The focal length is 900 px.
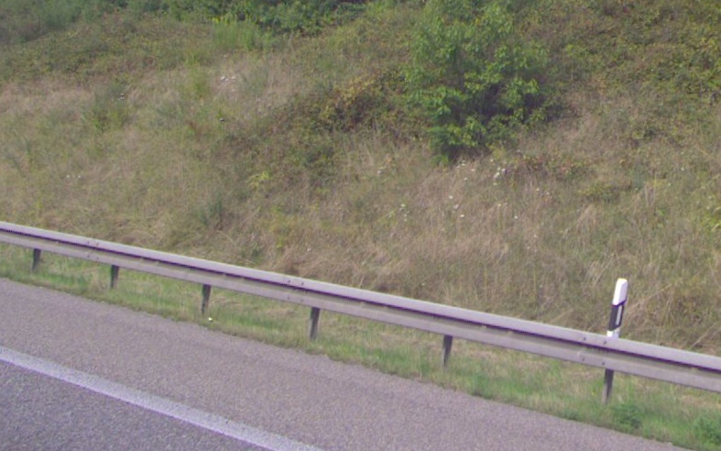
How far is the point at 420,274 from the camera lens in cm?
1460

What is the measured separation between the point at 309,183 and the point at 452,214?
11.3ft

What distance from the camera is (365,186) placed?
18.7 meters

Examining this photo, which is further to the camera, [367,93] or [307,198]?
[367,93]

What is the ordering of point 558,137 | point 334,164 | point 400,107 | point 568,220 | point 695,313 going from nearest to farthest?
point 695,313 → point 568,220 → point 558,137 → point 334,164 → point 400,107

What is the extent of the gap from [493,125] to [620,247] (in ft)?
18.2

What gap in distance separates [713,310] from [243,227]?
9342 millimetres

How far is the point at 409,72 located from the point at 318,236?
4.27m

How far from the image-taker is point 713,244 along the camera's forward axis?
13544 millimetres

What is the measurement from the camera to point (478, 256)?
587 inches

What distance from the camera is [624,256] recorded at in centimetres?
1402

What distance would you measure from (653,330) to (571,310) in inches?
50.4

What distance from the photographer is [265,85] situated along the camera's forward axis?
2701cm

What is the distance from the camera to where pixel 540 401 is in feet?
28.1

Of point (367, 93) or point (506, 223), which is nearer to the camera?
point (506, 223)

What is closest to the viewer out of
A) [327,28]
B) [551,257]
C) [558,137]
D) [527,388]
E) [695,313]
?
[527,388]

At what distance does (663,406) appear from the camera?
10199 mm

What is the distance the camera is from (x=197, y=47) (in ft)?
107

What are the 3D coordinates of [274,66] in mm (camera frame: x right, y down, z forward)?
(-2381, -4386, 26724)

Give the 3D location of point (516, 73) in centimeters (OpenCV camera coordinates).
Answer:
(332, -311, 1903)

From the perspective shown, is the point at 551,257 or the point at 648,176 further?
the point at 648,176

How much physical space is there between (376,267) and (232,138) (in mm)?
8120

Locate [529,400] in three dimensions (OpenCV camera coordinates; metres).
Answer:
(1.64, 1.64, 8.62)
